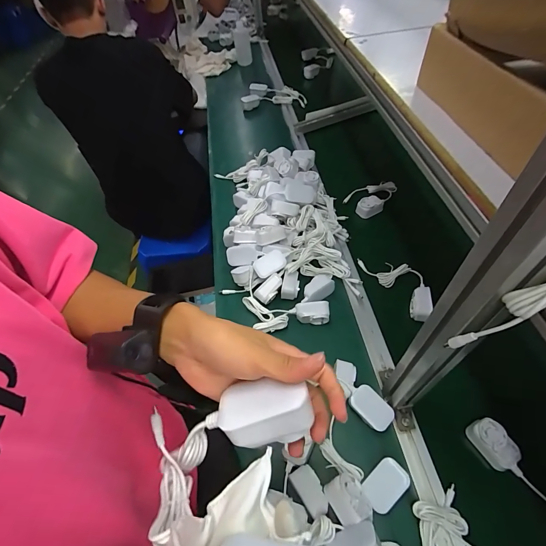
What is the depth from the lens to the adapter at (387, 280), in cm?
70.2
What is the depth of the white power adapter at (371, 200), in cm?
87.4
